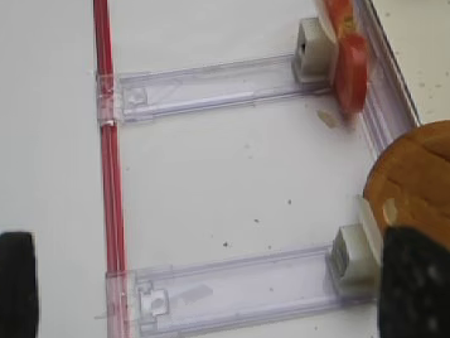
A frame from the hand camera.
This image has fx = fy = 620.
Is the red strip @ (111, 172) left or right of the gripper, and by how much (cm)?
5.5 centimeters to the left
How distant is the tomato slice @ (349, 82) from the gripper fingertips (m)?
0.247 meters
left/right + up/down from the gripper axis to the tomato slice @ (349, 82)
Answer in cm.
8.4 centimeters to the right / 3.2 centimeters down
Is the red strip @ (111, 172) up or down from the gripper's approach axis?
down
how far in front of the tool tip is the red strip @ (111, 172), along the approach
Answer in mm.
241 millimeters
